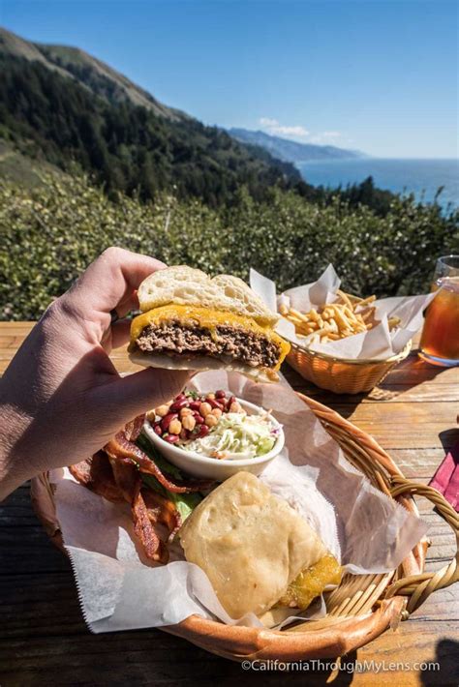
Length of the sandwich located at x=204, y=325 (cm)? 10.3 centimeters.
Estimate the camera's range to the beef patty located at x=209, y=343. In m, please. 0.355 meters.
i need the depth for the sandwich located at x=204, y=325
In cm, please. 36.0 centimeters.
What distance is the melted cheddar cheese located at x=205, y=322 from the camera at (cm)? 36.0 centimeters.
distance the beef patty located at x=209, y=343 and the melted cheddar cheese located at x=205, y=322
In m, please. 0.016 meters.
